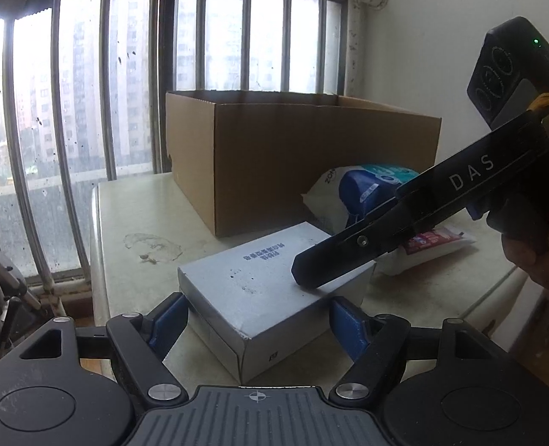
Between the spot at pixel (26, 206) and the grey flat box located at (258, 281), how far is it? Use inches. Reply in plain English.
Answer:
The actual distance between the grey flat box located at (258, 281) and the spot at pixel (26, 206) is close to 29.0 inches.
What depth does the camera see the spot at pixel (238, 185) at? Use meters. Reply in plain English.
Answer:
Along the camera's viewing axis, the spot at pixel (238, 185) is 0.242 meters out.
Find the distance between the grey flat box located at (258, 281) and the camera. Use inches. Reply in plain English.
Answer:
In this image, the depth of the grey flat box located at (258, 281) is roughly 5.2 inches.
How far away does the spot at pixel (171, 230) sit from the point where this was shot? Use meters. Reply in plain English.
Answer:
Along the camera's viewing axis, the spot at pixel (171, 230) is 0.244 meters out.
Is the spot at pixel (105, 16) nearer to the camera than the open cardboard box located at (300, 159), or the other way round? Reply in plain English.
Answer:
The nearer to the camera, of the open cardboard box located at (300, 159) and the spot at pixel (105, 16), is the open cardboard box located at (300, 159).
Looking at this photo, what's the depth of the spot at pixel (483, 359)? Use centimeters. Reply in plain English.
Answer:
From where the picture was taken, the spot at pixel (483, 359) is about 7.0 centimeters away.
